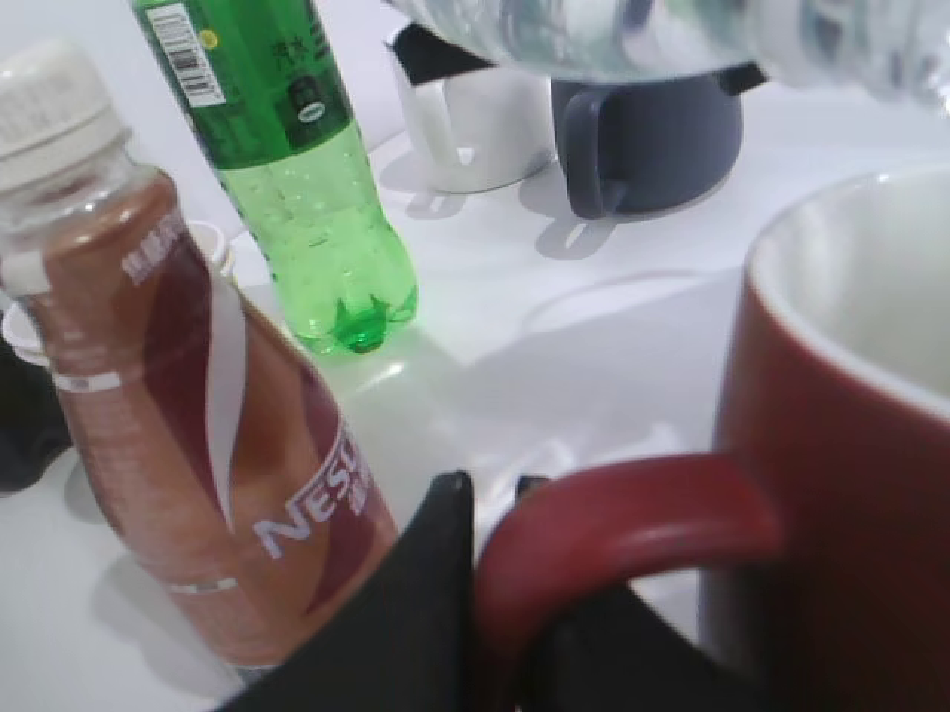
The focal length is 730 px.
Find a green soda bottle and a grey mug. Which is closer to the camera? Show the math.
Green soda bottle: at (281, 165), depth ≈ 26.4 cm
Grey mug: at (646, 134), depth ≈ 31.9 cm
Depths: 26.4 < 31.9
Answer: green soda bottle
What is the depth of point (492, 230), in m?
0.38
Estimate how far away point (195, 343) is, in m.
0.14
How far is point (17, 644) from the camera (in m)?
0.23
